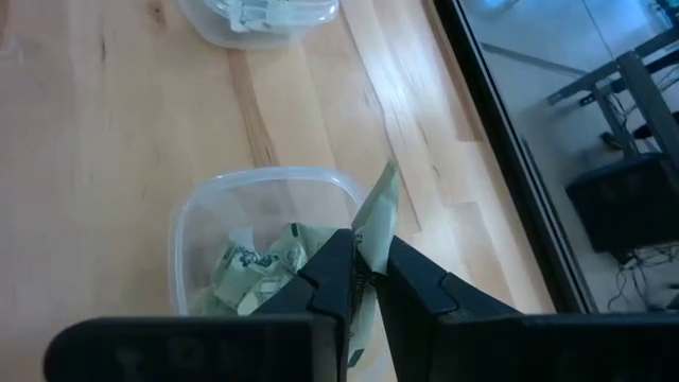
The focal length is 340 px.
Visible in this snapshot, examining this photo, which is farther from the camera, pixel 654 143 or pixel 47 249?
pixel 654 143

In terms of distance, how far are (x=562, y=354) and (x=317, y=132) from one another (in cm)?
19.8

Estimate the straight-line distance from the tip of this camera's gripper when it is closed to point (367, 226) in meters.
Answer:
0.020

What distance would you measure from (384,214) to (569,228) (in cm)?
241.6

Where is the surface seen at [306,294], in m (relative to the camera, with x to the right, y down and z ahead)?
(-0.006, 0.020, 0.066)

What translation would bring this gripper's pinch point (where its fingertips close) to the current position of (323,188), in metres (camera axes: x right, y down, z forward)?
(-0.017, -0.019, 0.037)

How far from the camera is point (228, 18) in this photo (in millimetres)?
188

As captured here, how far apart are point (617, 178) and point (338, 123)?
2433 mm

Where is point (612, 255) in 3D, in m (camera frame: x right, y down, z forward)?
(1.781, 0.430, 2.216)

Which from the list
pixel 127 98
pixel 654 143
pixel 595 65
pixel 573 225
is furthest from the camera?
pixel 595 65

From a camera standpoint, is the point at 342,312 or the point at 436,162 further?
the point at 436,162

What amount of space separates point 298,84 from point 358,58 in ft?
0.219

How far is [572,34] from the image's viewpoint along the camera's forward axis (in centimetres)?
340.3

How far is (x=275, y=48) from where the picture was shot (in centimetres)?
23.0

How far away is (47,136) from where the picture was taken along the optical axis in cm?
14.5

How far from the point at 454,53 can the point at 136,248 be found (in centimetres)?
33.3

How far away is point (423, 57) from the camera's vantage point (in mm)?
320

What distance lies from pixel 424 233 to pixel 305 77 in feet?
0.444

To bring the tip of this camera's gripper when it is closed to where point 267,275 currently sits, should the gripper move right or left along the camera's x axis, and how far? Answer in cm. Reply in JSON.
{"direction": "left", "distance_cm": 3.6}

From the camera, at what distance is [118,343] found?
35mm

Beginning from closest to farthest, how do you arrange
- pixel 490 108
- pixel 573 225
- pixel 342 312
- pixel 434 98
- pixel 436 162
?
pixel 342 312, pixel 436 162, pixel 434 98, pixel 490 108, pixel 573 225

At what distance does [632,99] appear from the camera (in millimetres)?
2573

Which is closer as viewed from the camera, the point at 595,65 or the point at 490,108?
the point at 490,108

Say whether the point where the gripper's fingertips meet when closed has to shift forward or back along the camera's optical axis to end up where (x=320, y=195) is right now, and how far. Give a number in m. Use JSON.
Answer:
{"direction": "forward", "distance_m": 0.037}

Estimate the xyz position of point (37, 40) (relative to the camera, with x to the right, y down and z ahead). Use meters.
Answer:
(-0.137, -0.067, 0.156)

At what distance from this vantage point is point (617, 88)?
8.564 feet

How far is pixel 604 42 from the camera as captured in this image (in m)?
3.542
